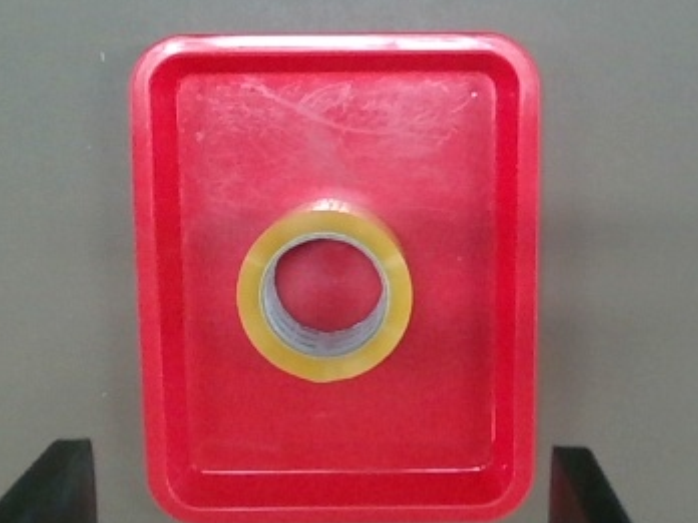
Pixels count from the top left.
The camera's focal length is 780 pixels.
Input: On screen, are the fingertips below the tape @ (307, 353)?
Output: Yes.
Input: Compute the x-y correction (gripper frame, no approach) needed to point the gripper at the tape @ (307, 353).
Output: Move 34mm left and 90mm down.
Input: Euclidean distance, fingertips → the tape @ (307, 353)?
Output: I estimate 342mm.
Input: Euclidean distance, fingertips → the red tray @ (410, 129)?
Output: I estimate 383mm.
